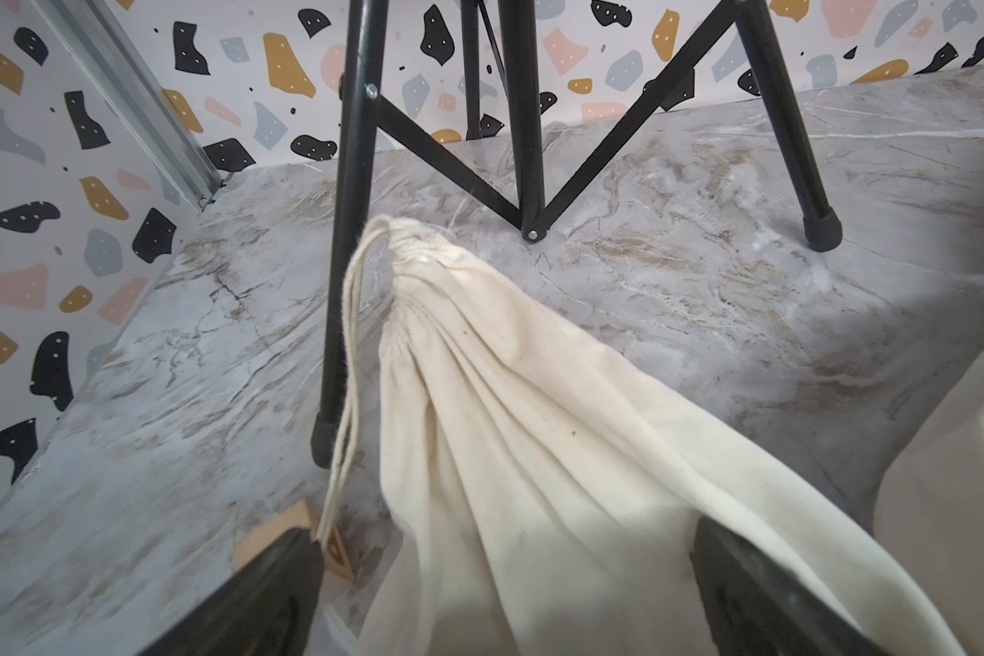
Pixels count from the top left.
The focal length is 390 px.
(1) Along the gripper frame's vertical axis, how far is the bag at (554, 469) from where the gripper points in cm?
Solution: up by 0.6 cm
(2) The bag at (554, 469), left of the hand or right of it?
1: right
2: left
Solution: 1
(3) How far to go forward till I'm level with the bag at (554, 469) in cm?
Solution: 1.7 cm
